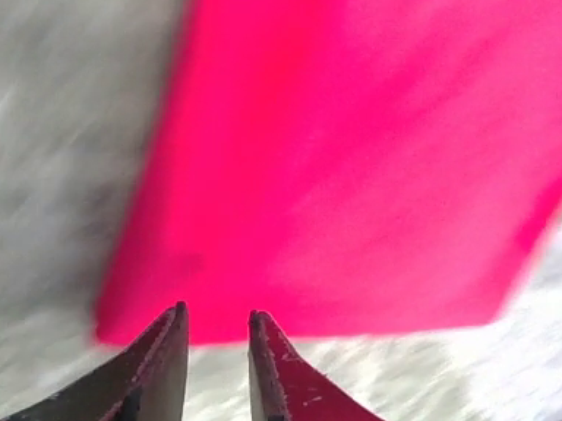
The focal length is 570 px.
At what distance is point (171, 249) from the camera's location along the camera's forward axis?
0.178 metres

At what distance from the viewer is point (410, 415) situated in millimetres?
339

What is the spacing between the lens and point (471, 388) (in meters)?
0.371

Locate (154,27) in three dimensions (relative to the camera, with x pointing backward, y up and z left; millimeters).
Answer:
(-149, 47, 33)

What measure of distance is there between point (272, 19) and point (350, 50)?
1.29 inches

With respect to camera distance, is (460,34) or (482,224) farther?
(482,224)

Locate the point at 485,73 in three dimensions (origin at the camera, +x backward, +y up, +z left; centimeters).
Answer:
(-23.2, 5.3, -7.9)

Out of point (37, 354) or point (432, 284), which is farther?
point (432, 284)

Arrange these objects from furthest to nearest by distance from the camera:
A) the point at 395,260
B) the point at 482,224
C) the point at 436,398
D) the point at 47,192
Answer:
1. the point at 436,398
2. the point at 482,224
3. the point at 395,260
4. the point at 47,192

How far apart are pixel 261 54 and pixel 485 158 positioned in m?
0.132

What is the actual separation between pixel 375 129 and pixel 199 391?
0.120 meters

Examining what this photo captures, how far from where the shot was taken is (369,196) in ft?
0.738

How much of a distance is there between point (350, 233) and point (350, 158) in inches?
1.33

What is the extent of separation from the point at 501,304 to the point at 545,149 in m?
0.097

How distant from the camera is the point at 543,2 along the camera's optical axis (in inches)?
9.14

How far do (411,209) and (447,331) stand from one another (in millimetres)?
102

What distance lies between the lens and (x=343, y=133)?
201 mm

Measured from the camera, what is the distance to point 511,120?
256 mm

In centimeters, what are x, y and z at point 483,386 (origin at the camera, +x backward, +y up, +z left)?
(-38.1, -11.7, -13.4)

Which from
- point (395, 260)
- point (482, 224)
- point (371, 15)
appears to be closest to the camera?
point (371, 15)

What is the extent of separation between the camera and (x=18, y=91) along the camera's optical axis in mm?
135

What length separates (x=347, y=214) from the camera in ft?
0.729

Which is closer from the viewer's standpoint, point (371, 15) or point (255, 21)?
point (255, 21)
